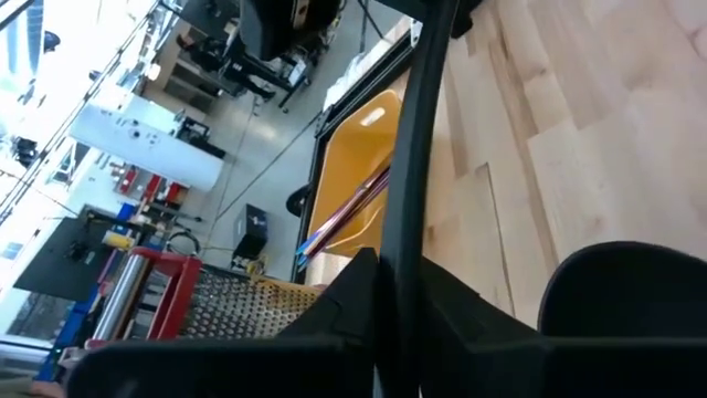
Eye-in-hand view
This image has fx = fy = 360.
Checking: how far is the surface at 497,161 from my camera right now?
39.3 centimetres
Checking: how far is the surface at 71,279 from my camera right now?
265.0 centimetres
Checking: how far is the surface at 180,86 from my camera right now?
415.9 centimetres
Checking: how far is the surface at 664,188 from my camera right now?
25.7 centimetres
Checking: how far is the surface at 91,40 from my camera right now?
378.6 centimetres
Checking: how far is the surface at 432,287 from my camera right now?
8.0 centimetres
